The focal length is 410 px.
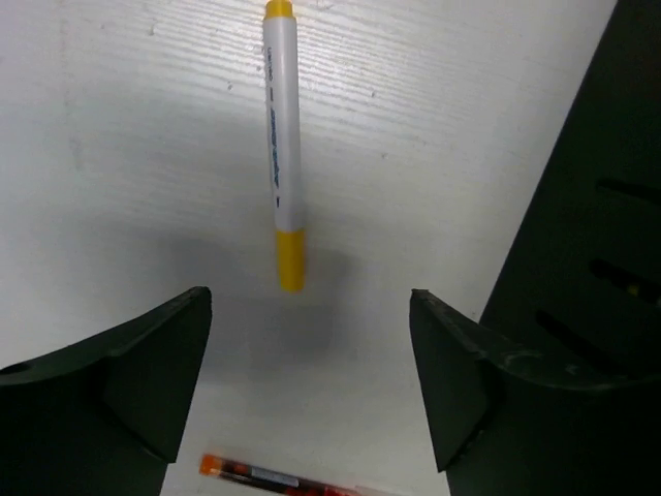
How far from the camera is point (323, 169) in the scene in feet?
0.613

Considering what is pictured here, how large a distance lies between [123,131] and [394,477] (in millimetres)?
249

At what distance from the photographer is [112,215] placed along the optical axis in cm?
18.0

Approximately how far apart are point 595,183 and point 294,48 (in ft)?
0.455

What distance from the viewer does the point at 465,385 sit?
9.0 centimetres

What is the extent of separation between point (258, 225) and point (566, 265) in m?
0.139

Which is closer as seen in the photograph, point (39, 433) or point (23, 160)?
point (39, 433)

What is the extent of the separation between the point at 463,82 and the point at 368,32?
49 millimetres

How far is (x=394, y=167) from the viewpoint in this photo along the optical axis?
0.191 meters

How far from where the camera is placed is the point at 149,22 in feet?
0.519

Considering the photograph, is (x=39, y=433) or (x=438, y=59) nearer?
(x=39, y=433)

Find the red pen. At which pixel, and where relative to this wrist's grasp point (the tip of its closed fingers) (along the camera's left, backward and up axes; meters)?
(270, 478), offset (0.026, -0.087, -0.116)

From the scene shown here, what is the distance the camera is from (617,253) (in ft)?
0.504

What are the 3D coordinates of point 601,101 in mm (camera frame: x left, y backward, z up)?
(-123, -176, 66)

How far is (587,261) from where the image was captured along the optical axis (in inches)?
6.53

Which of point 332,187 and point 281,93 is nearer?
point 281,93

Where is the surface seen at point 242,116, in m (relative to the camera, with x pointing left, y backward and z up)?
(0.035, -0.175, 0.059)

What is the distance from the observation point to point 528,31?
0.590ft
